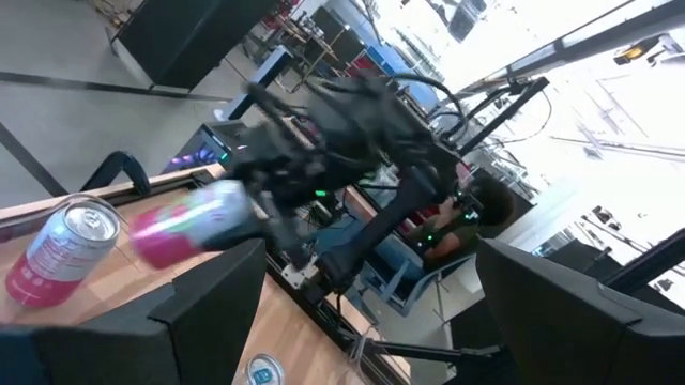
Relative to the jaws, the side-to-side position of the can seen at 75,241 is 28.9 cm to the left.
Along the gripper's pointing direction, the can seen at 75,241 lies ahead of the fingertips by 21.9 cm.
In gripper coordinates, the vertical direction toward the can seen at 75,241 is down.
